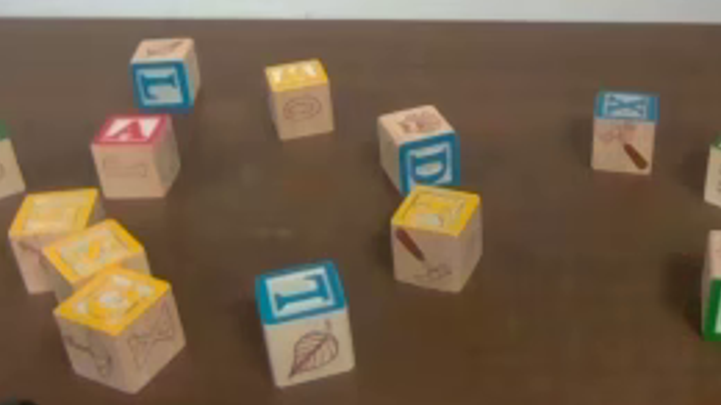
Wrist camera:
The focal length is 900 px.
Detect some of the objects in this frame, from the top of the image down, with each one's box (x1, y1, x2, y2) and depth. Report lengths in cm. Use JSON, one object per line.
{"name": "wooden alphabet block", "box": [130, 39, 200, 111], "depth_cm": 50.6}
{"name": "wooden alphabet block", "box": [266, 58, 336, 141], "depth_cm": 48.1}
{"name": "wooden alphabet block", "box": [591, 92, 660, 175], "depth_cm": 44.5}
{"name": "wooden alphabet block", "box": [377, 105, 460, 194], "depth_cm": 42.7}
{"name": "wooden alphabet block", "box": [92, 114, 180, 200], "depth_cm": 43.1}
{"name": "wooden alphabet block", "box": [391, 186, 483, 291], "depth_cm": 36.4}
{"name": "wooden alphabet block", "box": [8, 189, 103, 294], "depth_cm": 37.0}
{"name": "wooden alphabet block", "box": [42, 219, 150, 302], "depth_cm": 34.8}
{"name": "wooden alphabet block", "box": [255, 261, 355, 388], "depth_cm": 32.0}
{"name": "wooden alphabet block", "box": [53, 269, 186, 394], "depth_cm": 31.6}

